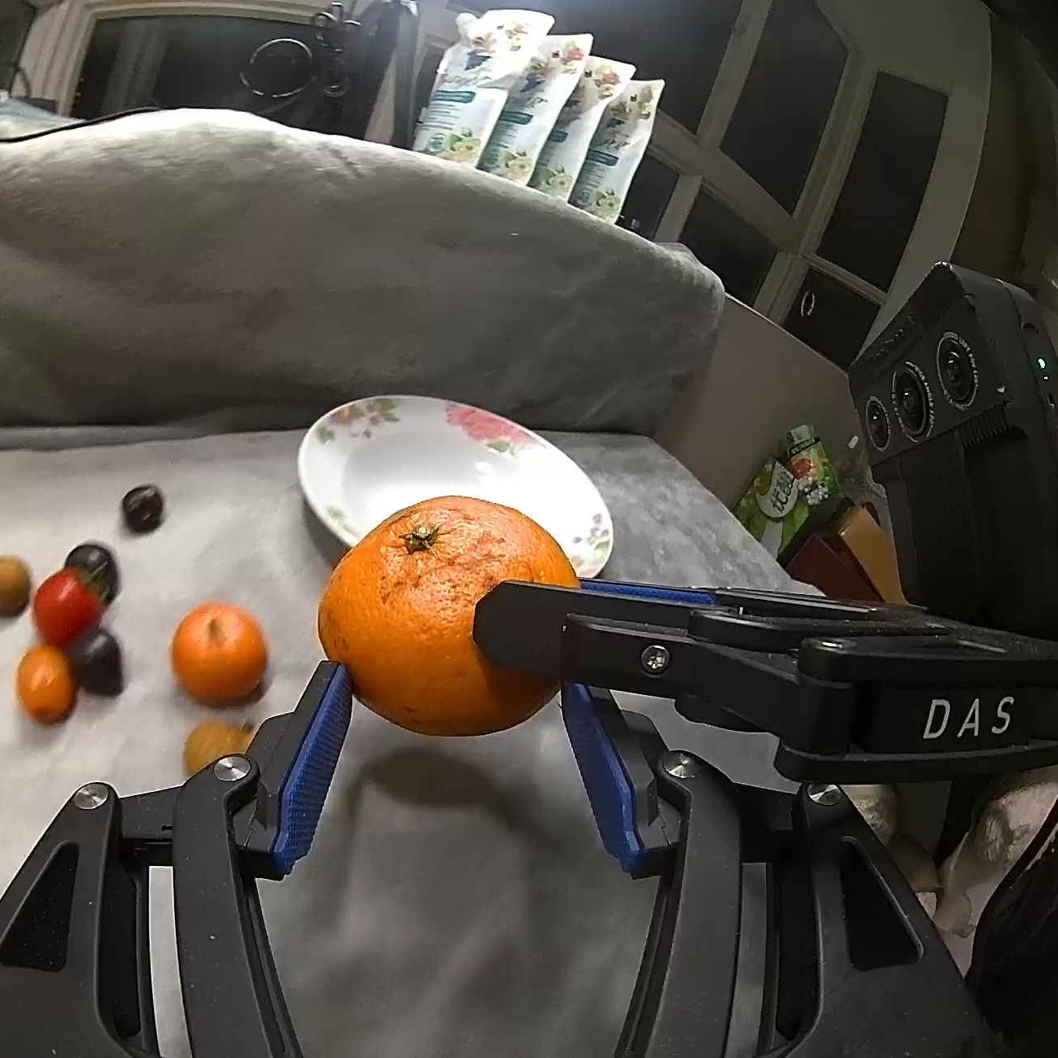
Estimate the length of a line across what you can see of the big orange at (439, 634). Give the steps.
Actual span ≈ 6.3 cm
Opposite edges: (420, 732), (468, 498)
Span in the image = √((468 - 420)² + (732 - 498)²) = 239 px
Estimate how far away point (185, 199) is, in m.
0.18
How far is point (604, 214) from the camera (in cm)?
48.5
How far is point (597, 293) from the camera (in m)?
0.36
